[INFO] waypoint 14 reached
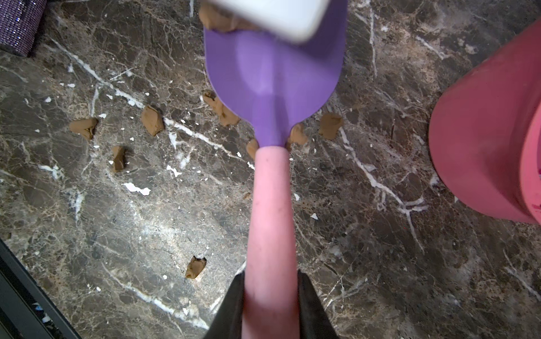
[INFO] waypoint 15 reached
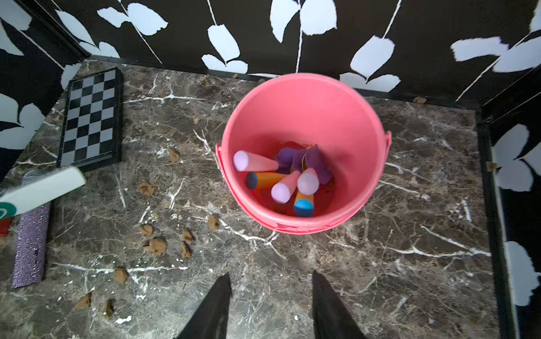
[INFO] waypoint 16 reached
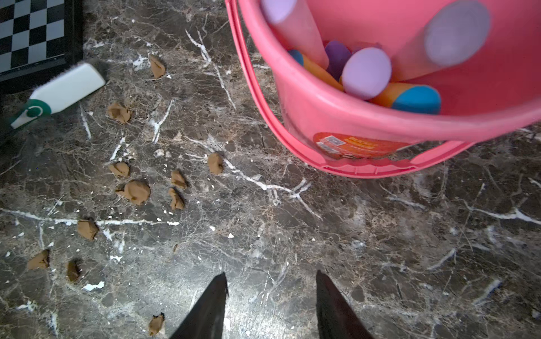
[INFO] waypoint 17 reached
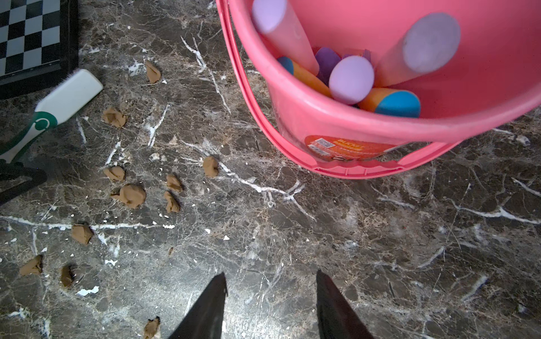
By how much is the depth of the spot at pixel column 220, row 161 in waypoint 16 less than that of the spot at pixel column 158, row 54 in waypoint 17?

5.7 cm

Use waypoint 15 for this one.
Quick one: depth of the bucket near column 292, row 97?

Around 29.7 cm

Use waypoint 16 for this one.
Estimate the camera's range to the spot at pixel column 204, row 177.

Around 27.7 cm

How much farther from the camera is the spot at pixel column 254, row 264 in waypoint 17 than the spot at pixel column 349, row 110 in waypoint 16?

16.2 cm

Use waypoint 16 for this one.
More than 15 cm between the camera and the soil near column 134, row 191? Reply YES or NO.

YES

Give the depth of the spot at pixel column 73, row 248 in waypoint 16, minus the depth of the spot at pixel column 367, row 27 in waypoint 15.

-10.4 cm

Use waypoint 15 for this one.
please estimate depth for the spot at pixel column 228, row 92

Around 51.3 cm

